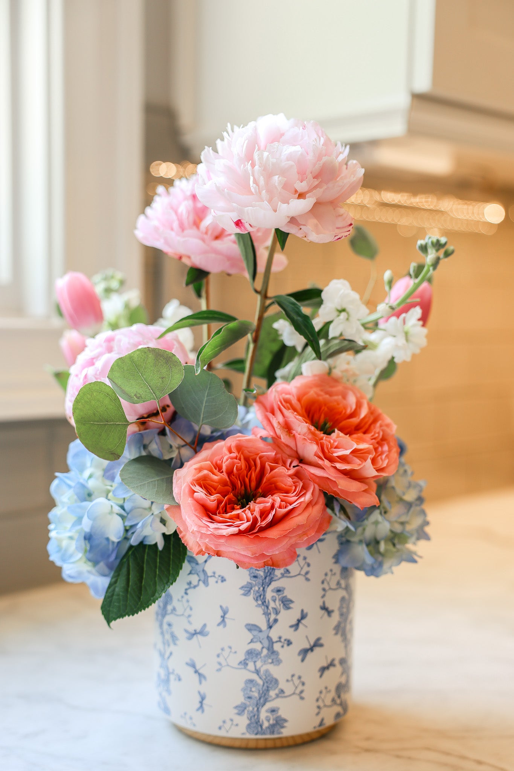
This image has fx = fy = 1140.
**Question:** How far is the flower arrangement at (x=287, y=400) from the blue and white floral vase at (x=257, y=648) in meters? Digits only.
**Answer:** 0.205

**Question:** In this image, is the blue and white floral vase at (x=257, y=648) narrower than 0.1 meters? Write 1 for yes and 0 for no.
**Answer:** 0

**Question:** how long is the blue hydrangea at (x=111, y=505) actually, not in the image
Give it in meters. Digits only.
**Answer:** 0.153

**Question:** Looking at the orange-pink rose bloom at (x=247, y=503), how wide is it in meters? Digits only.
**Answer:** 0.117

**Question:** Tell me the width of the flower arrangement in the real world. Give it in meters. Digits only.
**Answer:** 0.312

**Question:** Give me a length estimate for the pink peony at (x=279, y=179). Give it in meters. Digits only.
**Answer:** 0.114

